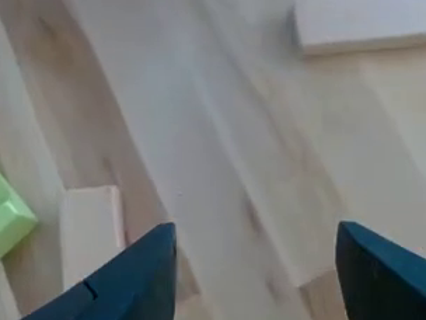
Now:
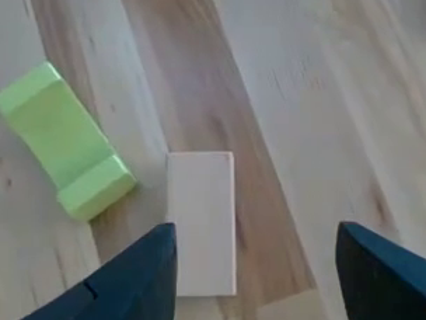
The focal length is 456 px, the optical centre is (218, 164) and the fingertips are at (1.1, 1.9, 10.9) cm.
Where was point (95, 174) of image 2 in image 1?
out of view
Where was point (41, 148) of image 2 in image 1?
out of view
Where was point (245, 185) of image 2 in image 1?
[132, 212]
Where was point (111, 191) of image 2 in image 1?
[10, 231]
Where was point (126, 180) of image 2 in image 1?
[23, 220]
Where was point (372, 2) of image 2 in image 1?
[234, 37]
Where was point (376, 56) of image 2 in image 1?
[241, 84]
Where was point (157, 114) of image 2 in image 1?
[53, 158]
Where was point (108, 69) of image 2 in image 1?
[8, 123]
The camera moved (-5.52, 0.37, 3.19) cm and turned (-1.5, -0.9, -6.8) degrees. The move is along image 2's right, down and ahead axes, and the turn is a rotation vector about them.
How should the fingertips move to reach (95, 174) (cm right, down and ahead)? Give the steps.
In image 1: out of view, so can't triangulate
Depth by eye ≈ 18.4 cm
Right of the camera = (x - centre x) · depth / focal length = (95 - 218) · 18.4 / 456 = -5.0 cm
Down from the camera = (y - centre y) · depth / focal length = (174 - 164) · 18.4 / 456 = 0.4 cm
From the fingertips = (right, down, depth) - fingertips = (-5.0, 0.4, 18.4) - (1.1, 1.9, 10.9) = (-6.1, -1.5, 7.5) cm
Would the fingertips close on that exact spot? no
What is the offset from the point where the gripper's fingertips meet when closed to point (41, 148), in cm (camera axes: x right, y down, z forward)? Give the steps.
In image 1: out of view, so can't triangulate
Depth by eye ≈ 19.9 cm
Right of the camera = (x - centre x) · depth / focal length = (41 - 218) · 19.9 / 456 = -7.7 cm
Down from the camera = (y - centre y) · depth / focal length = (148 - 164) · 19.9 / 456 = -0.7 cm
From the fingertips = (right, down, depth) - fingertips = (-7.7, -0.7, 19.9) - (1.1, 1.9, 10.9) = (-8.8, -2.6, 9.0) cm
Would the fingertips close on that exact spot? no
